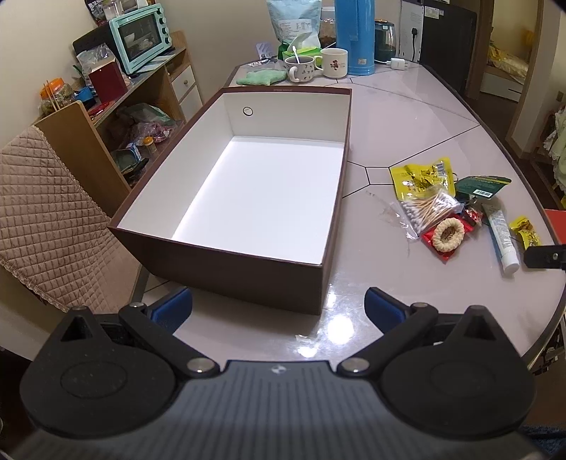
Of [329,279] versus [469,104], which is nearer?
[329,279]

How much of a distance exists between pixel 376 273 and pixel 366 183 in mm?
165

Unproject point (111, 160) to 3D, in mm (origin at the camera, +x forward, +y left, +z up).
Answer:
(749, 568, 220)

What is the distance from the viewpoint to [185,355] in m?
0.06

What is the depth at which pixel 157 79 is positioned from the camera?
3.405ft

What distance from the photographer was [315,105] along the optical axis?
43.2 centimetres

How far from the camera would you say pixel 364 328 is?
0.28m

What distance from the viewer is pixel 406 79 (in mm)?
687

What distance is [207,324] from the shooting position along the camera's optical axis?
30.0 centimetres

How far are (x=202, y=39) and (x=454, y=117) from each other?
131.8 centimetres

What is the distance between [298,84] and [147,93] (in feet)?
2.81

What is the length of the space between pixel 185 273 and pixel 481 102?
3288mm

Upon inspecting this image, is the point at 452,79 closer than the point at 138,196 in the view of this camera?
No

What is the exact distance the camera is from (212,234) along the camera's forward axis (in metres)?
0.38

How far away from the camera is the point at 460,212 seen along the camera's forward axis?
328 mm

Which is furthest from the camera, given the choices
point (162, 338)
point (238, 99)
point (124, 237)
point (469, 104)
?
point (469, 104)

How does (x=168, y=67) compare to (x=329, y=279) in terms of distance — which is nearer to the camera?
(x=329, y=279)

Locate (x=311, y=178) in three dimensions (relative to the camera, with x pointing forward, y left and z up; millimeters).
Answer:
(430, -55, 78)

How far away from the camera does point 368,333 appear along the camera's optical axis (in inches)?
10.75

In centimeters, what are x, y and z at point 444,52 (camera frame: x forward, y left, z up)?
(82.1, -75.5, 78.6)

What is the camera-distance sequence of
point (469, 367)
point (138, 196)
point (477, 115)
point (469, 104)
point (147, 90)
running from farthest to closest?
1. point (469, 104)
2. point (147, 90)
3. point (477, 115)
4. point (138, 196)
5. point (469, 367)

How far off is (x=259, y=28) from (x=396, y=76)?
85.4 centimetres

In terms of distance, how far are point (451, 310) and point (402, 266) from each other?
0.305ft
